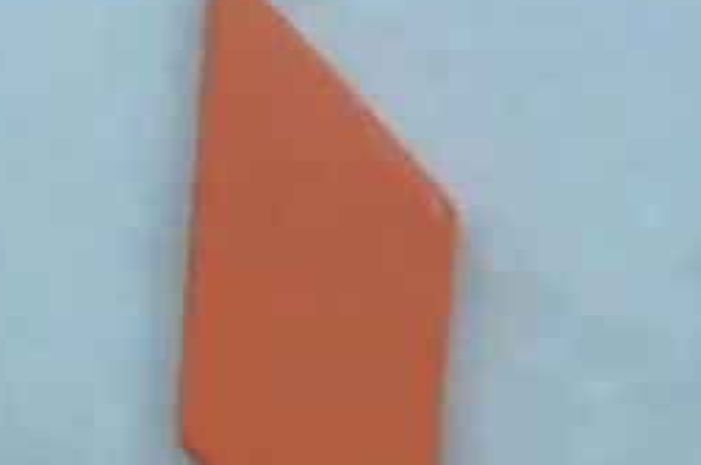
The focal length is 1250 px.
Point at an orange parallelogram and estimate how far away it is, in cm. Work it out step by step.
Pixel: (314, 316)
Edges: (184, 319), (450, 336)
Size in the image = √((450 − 184)² + (336 − 319)²) = 267 px
Physical size ≈ 2.7 cm
Distance from the camera = focal length × physical size / size in the image = 1250 × 2.7 / 267 = 12.6 cm
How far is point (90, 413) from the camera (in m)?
0.132
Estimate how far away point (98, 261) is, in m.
0.131
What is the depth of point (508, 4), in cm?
12.3
